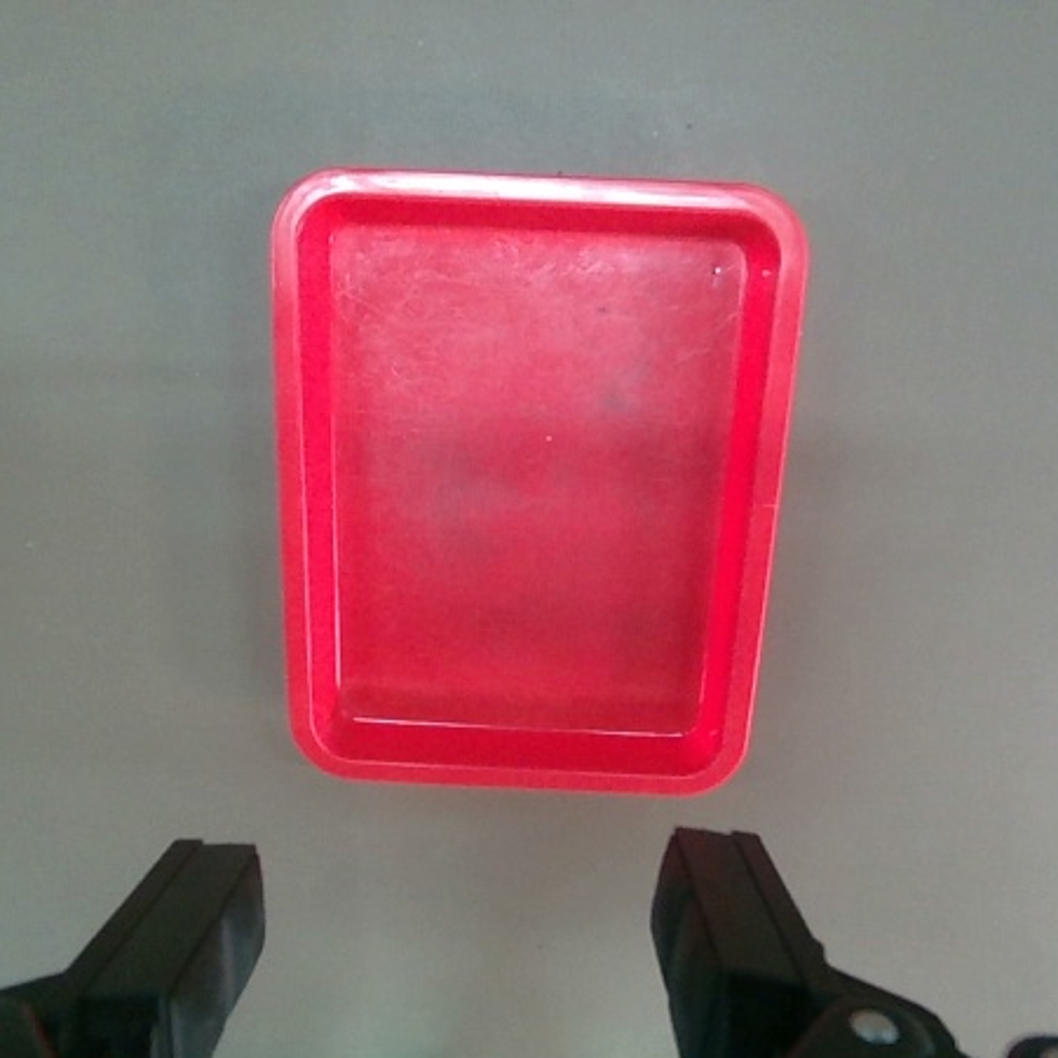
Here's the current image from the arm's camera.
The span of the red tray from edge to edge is 26.3 cm.
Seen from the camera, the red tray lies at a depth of 48.9 cm.
